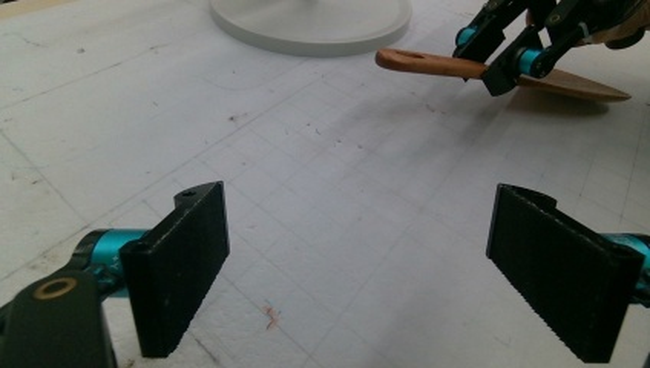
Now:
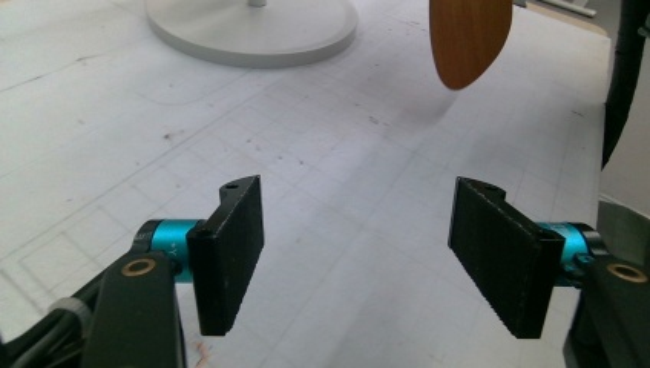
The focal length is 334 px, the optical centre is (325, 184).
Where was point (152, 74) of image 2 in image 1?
[216, 61]
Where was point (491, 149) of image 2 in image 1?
[554, 140]
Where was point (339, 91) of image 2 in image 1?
[395, 79]
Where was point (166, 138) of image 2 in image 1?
[231, 120]
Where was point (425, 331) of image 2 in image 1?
[489, 314]
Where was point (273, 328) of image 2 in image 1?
[338, 300]
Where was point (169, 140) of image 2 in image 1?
[234, 122]
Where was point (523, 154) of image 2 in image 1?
[590, 145]
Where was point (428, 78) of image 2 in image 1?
hidden
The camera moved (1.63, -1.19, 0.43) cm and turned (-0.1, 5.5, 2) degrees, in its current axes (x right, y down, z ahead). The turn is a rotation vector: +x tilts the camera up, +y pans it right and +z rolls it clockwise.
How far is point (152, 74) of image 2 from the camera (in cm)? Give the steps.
In image 1: (216, 61)
Lens distortion: small
Without the rotation = (216, 61) rotated by (0.1, -5.5, -2) degrees = (175, 60)
Parallax in x = 175 - 152 = 23 px
Pixels from centre = 175 - 325 = -150 px
Depth = (focal length * move right - pixels from centre * move ahead) / parallax = (334 * 1.63 - (-150) * 0.43) / 23 = (544.42 - (-64.5)) / 23 = 608.92 / 23 = 26.5 cm
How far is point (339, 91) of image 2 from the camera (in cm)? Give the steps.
In image 1: (395, 79)
Lens distortion: small
Without the rotation = (395, 79) rotated by (0.1, -5.5, -2) degrees = (358, 78)
Parallax in x = 358 - 339 = 19 px
Pixels from centre = 358 - 325 = 33 px
Depth = (focal length * move right - pixels from centre * move ahead) / parallax = (334 * 1.63 - 33 * 0.43) / 19 = (544.42 - 14.19) / 19 = 530.23 / 19 = 27.9 cm
